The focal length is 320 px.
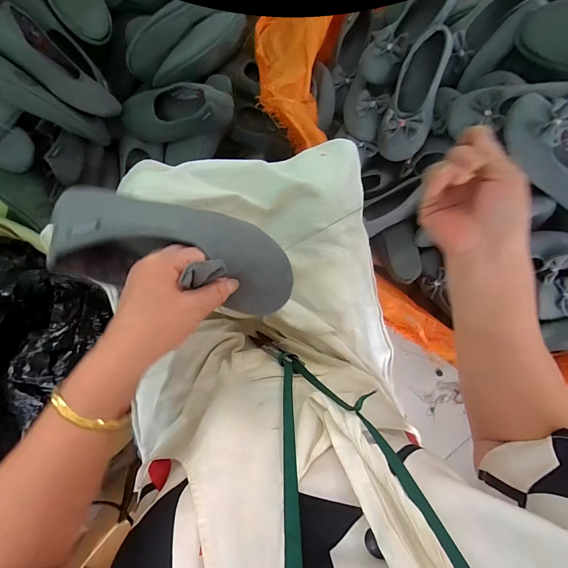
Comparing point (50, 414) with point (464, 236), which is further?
point (464, 236)

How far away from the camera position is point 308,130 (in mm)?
620

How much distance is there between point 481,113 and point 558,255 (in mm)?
301

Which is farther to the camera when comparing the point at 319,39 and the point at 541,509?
the point at 319,39

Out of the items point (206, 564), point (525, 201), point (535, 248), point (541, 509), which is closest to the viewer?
point (206, 564)

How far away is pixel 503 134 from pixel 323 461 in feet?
2.01

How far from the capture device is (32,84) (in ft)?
1.95

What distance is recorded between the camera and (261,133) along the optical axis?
719 millimetres

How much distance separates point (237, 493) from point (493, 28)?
91.1 cm

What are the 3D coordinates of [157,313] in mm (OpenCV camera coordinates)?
(-97, 22, 244)

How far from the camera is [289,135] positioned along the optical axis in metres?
0.65

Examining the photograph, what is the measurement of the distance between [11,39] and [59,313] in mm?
499

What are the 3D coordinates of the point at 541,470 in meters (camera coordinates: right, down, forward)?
(0.207, 0.151, 0.257)

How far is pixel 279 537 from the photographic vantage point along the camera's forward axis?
0.18 m

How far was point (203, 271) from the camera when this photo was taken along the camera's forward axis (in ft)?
0.89

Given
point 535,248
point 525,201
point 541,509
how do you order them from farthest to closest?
point 535,248
point 525,201
point 541,509

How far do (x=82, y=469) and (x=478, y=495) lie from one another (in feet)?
0.91

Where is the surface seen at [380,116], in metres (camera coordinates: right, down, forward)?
(0.200, -0.348, 0.662)

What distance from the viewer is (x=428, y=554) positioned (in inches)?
6.33

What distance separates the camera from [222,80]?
2.202 feet

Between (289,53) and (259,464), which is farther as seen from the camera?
(289,53)

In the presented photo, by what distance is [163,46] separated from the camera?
63.7 cm

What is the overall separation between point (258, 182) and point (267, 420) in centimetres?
28.7
